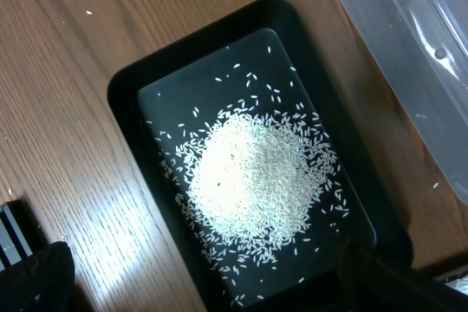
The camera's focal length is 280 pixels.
how much up/down does the arm need to go, in the end effector's frame, to face the black tray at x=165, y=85 straight on
Answer: 0.011 metres up relative to the gripper axis.
Sideways, where's the black tray compared to the fingertips?
Answer: I'd say 0.039 metres left.
How far does the arm still need to advance before the fingertips are even with the black tray?
Answer: Approximately 0.219 metres.
